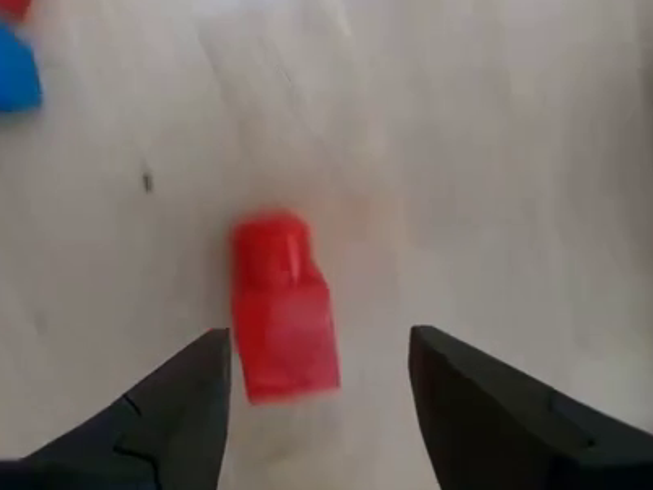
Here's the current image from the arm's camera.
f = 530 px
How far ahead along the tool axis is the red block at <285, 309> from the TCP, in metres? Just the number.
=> 0.052
